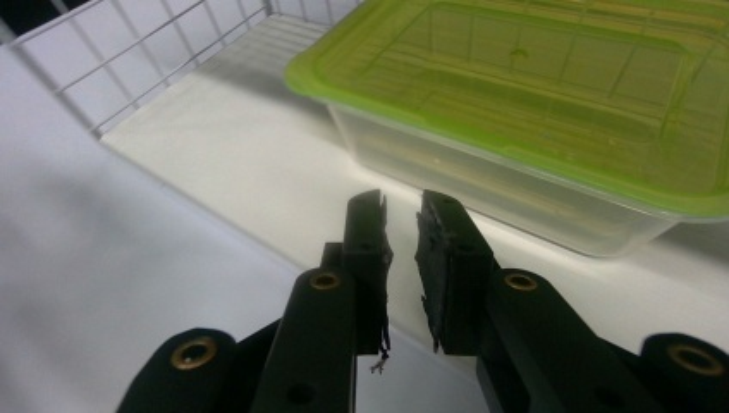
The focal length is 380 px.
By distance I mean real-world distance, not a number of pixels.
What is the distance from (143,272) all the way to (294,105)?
0.379 ft

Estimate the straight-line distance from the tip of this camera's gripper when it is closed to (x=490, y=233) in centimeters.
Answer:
5.6

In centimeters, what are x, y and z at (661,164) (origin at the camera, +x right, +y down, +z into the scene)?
(12.7, -1.8, 15.9)

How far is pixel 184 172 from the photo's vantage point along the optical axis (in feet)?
0.626

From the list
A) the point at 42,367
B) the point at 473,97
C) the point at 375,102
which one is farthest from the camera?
the point at 473,97

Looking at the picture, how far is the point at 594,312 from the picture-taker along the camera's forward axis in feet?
0.416

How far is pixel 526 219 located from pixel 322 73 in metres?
0.098

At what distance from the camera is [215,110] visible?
0.717 ft

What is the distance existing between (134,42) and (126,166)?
72 millimetres

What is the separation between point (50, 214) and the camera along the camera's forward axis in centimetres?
20.5

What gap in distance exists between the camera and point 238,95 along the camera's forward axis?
0.738 ft

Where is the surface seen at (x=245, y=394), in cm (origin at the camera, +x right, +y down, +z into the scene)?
(-2.1, 3.3, 6.4)

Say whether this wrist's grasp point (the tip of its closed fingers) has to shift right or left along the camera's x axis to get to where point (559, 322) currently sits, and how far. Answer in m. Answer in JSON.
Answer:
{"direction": "right", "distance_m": 0.025}

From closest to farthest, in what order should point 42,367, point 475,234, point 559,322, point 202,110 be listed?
1. point 559,322
2. point 475,234
3. point 42,367
4. point 202,110

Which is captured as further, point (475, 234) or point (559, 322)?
point (475, 234)

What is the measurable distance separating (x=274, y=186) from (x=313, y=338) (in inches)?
4.94

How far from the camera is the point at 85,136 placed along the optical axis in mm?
243

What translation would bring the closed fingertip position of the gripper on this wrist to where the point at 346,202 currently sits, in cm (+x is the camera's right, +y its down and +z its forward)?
(-1.7, -0.8, 5.5)

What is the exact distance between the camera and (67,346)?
15.7cm

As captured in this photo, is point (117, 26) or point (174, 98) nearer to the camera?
point (117, 26)

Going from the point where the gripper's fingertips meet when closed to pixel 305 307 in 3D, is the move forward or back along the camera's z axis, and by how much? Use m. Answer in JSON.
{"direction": "back", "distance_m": 0.044}

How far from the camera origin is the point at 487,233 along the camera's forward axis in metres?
0.150

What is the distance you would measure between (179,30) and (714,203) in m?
0.272

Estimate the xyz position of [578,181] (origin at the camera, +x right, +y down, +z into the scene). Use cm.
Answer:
(5.8, -0.7, 10.1)

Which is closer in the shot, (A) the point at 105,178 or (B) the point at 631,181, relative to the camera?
(B) the point at 631,181

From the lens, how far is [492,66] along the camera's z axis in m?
0.210

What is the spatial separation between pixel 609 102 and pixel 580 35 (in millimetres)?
36
